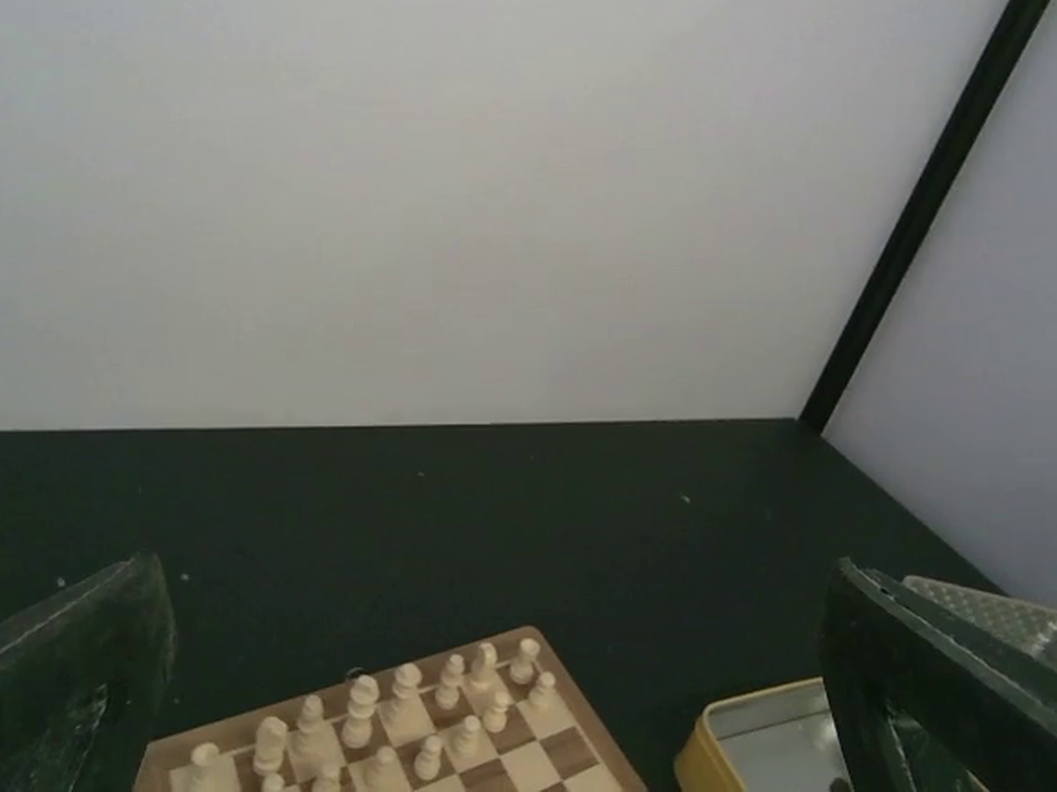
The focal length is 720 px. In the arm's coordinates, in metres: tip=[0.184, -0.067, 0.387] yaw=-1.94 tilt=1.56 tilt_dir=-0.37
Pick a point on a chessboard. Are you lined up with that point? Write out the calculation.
Chessboard: at (533, 738)
Where the gripper would land if lowered straight down: below the image
Error right in the image ≈ 0.107 m
Error up in the image ≈ 0.243 m
Image right, in the arm's axes = (cos(yaw), sin(yaw)) = (cos(-1.94), sin(-1.94)) = (-0.361, -0.933)
Image up, in the arm's axes = (-sin(yaw), cos(yaw)) = (0.933, -0.361)
Move = error right × image right + error up × image up = 0.107 × (-0.361, -0.933) + 0.243 × (0.933, -0.361) = (0.188, -0.188) m
Goal = tip + move = (0.184, -0.067) + (0.188, -0.188) = (0.372, -0.255) m
Length of the move = √(0.188² + (-0.188)²) = 0.266 m
Lined up (within 0.02 m)? 0.266 ≥ 0.02, so no
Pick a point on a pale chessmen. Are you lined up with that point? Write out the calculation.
Pale chessmen: at (273, 728)
Where the gripper would land if lowered straight down: below the image
Error right in the image ≈ -0.056 m
Error up in the image ≈ 0.195 m
Image right, in the arm's axes = (cos(yaw), sin(yaw)) = (cos(-1.94), sin(-1.94)) = (-0.361, -0.933)
Image up, in the arm's axes = (-sin(yaw), cos(yaw)) = (0.933, -0.361)
Move = error right × image right + error up × image up = -0.056 × (-0.361, -0.933) + 0.195 × (0.933, -0.361) = (0.202, -0.018) m
Goal = tip + move = (0.184, -0.067) + (0.202, -0.018) = (0.386, -0.085) m
Length of the move = √(0.202² + (-0.018)²) = 0.203 m
Lined up (within 0.02 m)? 0.203 ≥ 0.02, so no
